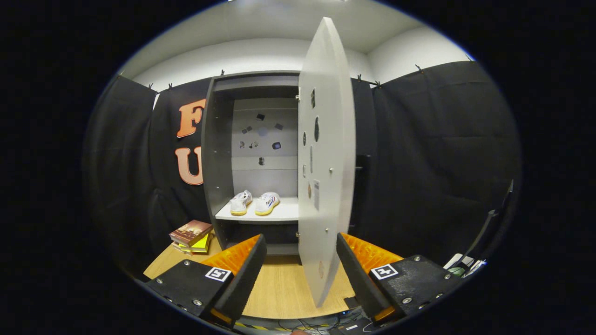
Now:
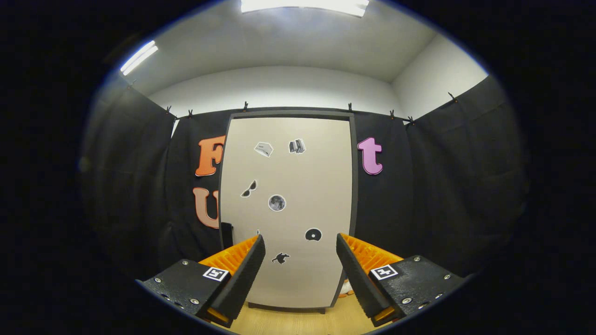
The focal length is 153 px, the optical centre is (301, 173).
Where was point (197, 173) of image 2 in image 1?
[178, 135]
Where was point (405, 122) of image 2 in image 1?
[372, 85]
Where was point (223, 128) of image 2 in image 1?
[202, 93]
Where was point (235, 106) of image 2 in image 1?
[212, 74]
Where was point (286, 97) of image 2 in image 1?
[260, 63]
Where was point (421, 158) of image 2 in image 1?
[385, 118]
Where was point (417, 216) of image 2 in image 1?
[382, 169]
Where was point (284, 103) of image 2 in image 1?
[258, 69]
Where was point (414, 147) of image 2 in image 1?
[380, 108]
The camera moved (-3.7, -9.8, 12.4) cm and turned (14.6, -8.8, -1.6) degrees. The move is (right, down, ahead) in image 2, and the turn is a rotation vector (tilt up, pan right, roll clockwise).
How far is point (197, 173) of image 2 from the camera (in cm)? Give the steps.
In image 1: (178, 135)
Lens distortion: too large to triangulate
Depth by eye ≈ 82.9 cm
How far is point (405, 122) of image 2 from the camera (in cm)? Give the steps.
In image 1: (372, 85)
Lens distortion: too large to triangulate
Depth by eye ≈ 101.2 cm
